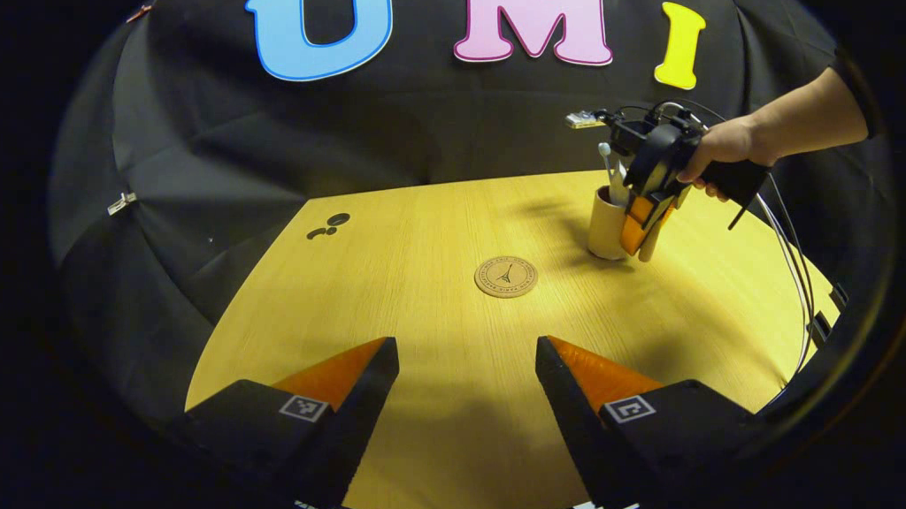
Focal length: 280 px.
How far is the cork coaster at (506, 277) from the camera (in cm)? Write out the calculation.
Real size: about 8.9 cm
Edges: (474, 277), (537, 277)
Size in the image = 537 - 474 = 63 px
Distance from the camera = focal length * real size / size in the image = 280 * 8.9 / 63 = 39.6 cm
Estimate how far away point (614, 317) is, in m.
0.303
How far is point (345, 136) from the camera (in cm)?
55.1
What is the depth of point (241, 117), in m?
0.441
